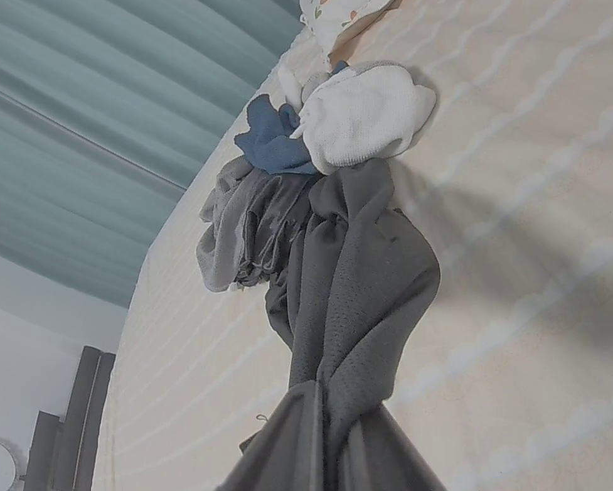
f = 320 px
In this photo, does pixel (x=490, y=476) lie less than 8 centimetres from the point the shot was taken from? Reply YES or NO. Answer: NO
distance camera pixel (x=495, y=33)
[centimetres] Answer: 28.6
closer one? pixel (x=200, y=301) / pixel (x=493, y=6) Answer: pixel (x=493, y=6)
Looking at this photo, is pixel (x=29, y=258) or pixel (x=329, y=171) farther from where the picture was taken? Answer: pixel (x=29, y=258)
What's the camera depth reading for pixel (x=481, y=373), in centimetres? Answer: 19.5
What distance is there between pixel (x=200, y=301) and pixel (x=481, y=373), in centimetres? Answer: 63.2
